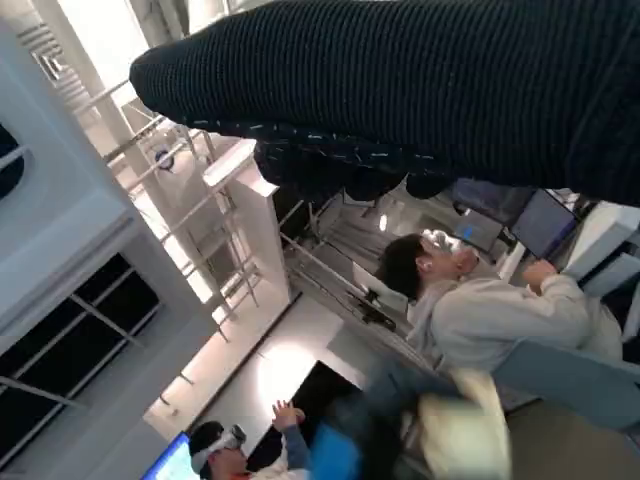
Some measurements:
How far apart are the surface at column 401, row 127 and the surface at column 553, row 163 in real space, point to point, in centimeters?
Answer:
It comes to 2.4 centimetres.
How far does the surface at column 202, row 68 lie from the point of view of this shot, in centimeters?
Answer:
It's roughly 8.0 centimetres from the lens.
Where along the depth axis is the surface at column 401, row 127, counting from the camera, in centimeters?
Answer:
Its depth is about 6.9 centimetres.
